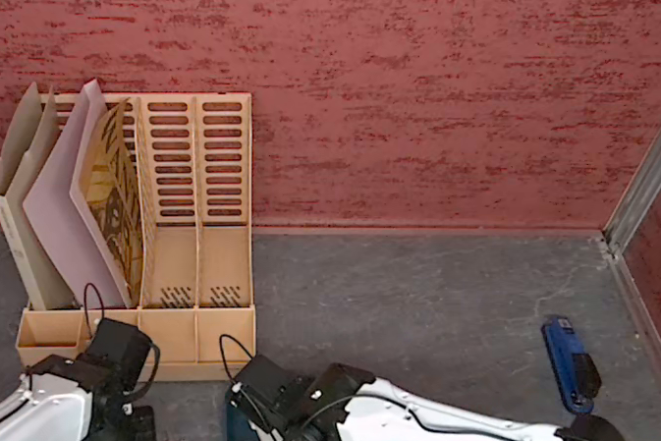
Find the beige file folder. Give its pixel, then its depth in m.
(42, 284), 0.966 m
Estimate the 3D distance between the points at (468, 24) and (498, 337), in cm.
46.3
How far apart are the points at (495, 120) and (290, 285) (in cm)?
40.9
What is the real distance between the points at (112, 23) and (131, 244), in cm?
31.0
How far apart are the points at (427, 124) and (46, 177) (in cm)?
58.4
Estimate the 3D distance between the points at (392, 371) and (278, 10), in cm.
53.6
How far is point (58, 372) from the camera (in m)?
0.664
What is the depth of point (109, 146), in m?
1.000
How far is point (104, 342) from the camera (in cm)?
75.5
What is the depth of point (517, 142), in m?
1.126
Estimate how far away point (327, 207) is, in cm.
123.9
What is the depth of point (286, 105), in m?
1.060
